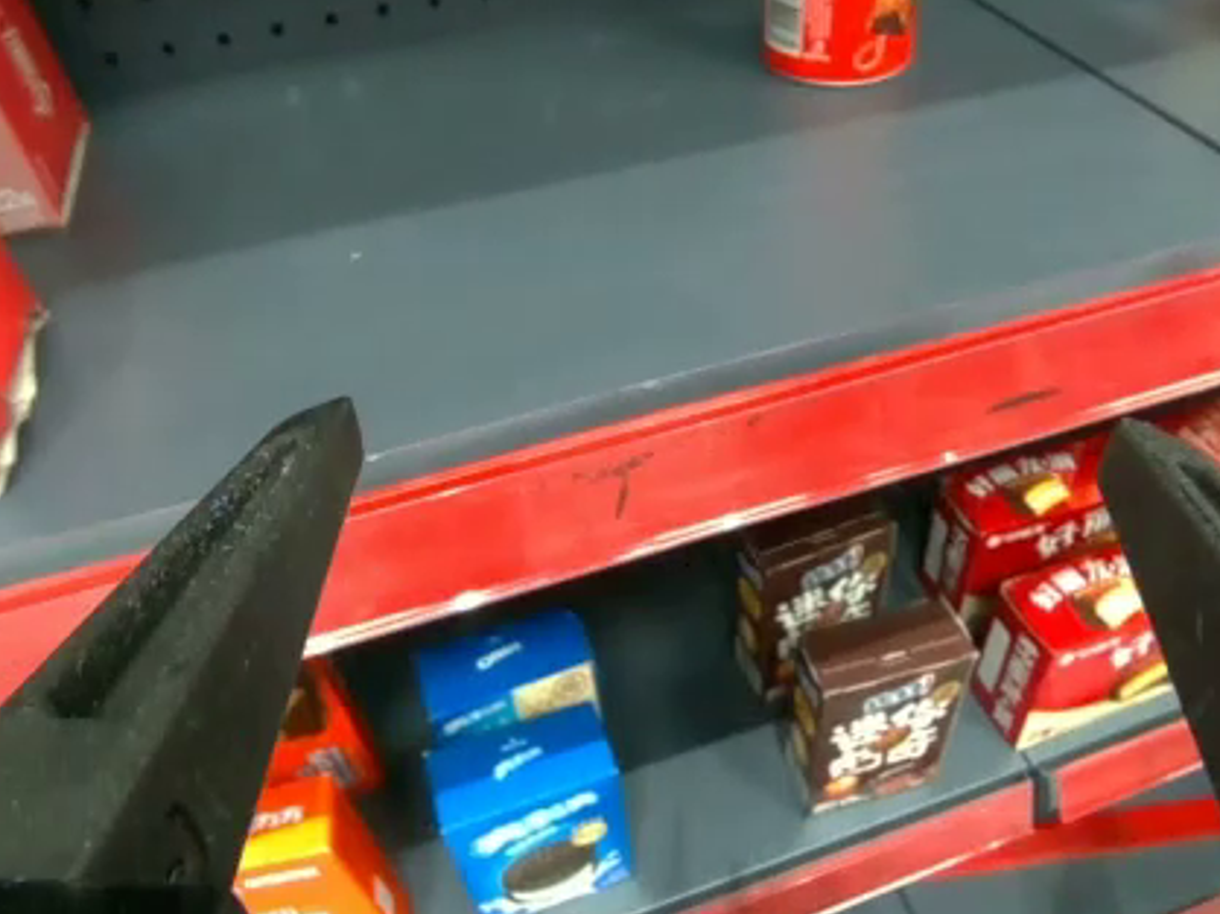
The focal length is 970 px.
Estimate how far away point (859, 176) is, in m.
0.360
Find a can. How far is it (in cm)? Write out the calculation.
Pixel: (824, 51)
Opposite edges: (766, 21), (915, 21)
Size in the image = 915 - 766 = 149 px
Physical size ~ 6.1 cm
Distance from the camera = focal length * physical size / size in the image = 970 * 6.1 / 149 = 39.7 cm
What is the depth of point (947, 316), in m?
0.303
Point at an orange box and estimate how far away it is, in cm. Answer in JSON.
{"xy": [319, 889], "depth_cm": 48.4}
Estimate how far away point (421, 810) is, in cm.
63.7
